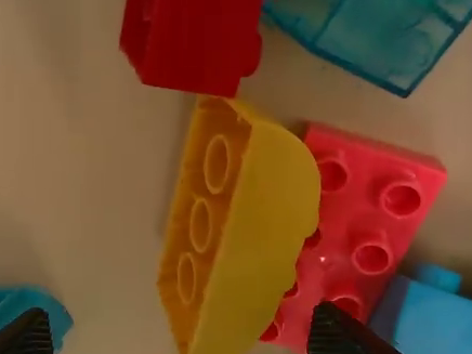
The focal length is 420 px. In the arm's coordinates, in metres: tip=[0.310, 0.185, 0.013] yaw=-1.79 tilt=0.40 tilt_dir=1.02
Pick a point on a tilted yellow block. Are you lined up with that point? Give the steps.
Tilted yellow block: pixel (247, 241)
Spot straight below the gripper: (182, 326)
Offset right in the picture ≈ 0.013 m
Offset up in the picture ≈ 0.023 m
Picture right, in the arm's axes = (cos(yaw), sin(yaw)) = (cos(-1.79), sin(-1.79)) = (-0.217, -0.976)
Picture up, in the arm's axes = (-sin(yaw), cos(yaw)) = (0.976, -0.217)
Move = offset right · picture right + offset up · picture up = 0.013 · (-0.217, -0.976) + 0.023 · (0.976, -0.217) = (0.020, -0.018) m
New position = tip + move = (0.310, 0.185) + (0.020, -0.018) = (0.330, 0.167) m
Length of the move = √(0.020² + (-0.018)²) = 0.027 m
Lined up (within 0.02 m)? 0.027 ≥ 0.02, so no
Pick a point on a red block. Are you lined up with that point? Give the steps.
Red block: pixel (208, 4)
Spot straight below the gripper: (182, 326)
Offset right in the picture ≈ 0.004 m
Offset up in the picture ≈ 0.068 m
Picture right, in the arm's axes = (cos(yaw), sin(yaw)) = (cos(-1.79), sin(-1.79)) = (-0.217, -0.976)
Picture up, in the arm's axes = (-sin(yaw), cos(yaw)) = (0.976, -0.217)
Move = offset right · picture right + offset up · picture up = 0.004 · (-0.217, -0.976) + 0.068 · (0.976, -0.217) = (0.066, -0.019) m
New position = tip + move = (0.310, 0.185) + (0.066, -0.019) = (0.376, 0.166) m
Length of the move = √(0.066² + (-0.019)²) = 0.069 m
Lined up (within 0.02 m)? 0.069 ≥ 0.02, so no
